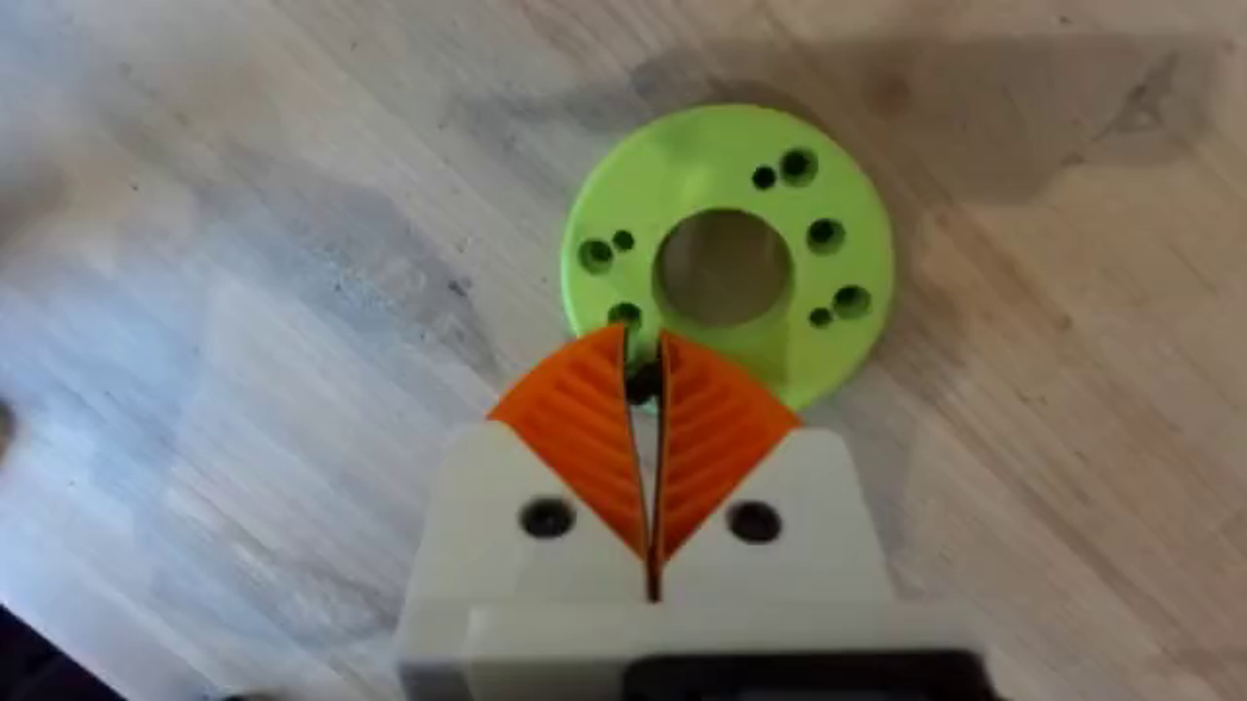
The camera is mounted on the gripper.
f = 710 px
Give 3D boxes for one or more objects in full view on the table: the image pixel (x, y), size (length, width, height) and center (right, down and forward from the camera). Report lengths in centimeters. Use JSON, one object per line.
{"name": "green ring disc", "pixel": [776, 166], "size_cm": [8.5, 6.6, 4.2], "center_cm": [3.2, -2.8, 18.8]}

